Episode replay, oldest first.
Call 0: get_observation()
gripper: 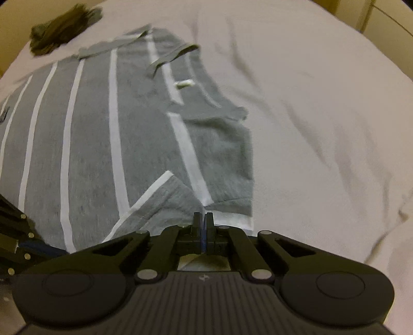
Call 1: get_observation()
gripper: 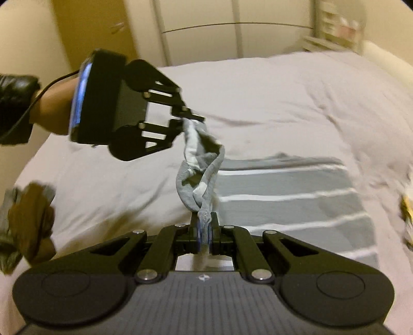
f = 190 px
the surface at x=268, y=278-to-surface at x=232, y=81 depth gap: 66 cm
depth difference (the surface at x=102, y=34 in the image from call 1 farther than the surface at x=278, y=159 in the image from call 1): 103 cm
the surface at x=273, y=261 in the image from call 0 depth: 6 cm
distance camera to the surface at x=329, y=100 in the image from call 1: 51 cm
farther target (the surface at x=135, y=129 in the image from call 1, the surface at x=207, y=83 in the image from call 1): the surface at x=207, y=83 in the image from call 1
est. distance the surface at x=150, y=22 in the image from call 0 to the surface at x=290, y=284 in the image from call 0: 50 cm
